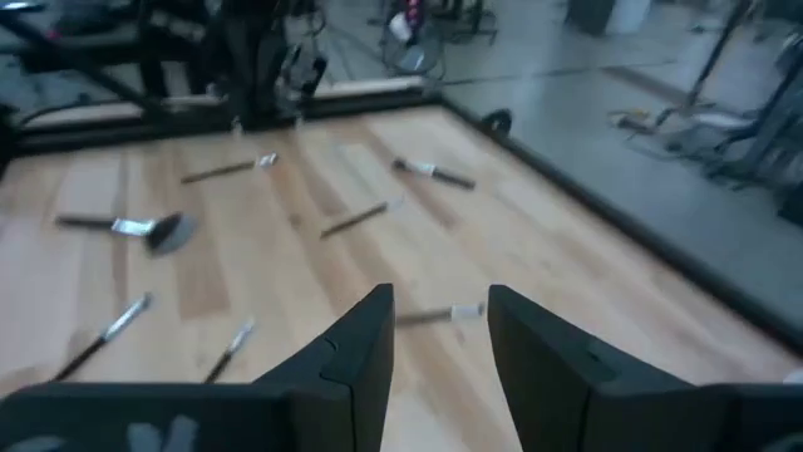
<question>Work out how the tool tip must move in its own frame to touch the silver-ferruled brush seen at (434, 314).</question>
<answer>2.1 centimetres to the right, 17.4 centimetres down, 26.6 centimetres forward</answer>
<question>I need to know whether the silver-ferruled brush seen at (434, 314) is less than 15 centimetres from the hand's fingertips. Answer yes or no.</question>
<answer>No</answer>
